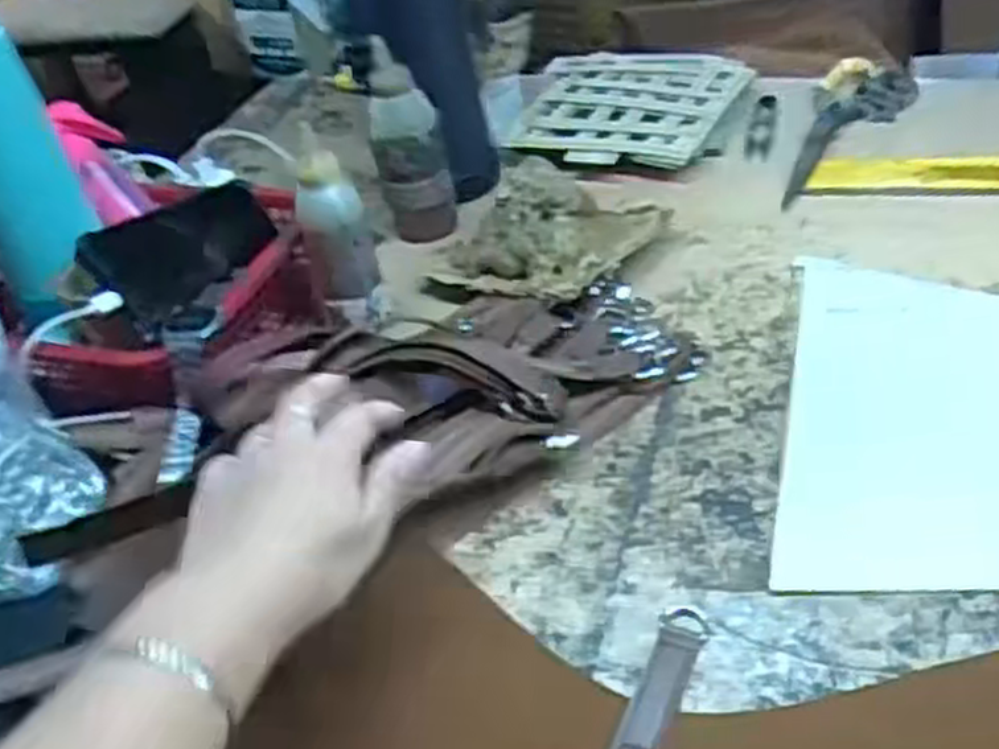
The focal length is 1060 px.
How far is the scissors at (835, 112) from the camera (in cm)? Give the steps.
Edge pixels: (780, 204), (918, 88)
Real size parallel to the image plane ~ 15.1 cm
Size in the image = sqrt((918 - 780)**2 + (204 - 88)**2) = 180 px
Distance = focal length * real size / size in the image = 1060 * 15.1 / 180 = 88.9 cm
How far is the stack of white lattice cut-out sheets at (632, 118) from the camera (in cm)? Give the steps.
Edge pixels: (509, 146), (755, 72)
Real size parallel to the image plane ~ 22.3 cm
Size in the image = sqrt((755 - 509)**2 + (146 - 72)**2) = 257 px
Distance = focal length * real size / size in the image = 1060 * 22.3 / 257 = 92.0 cm
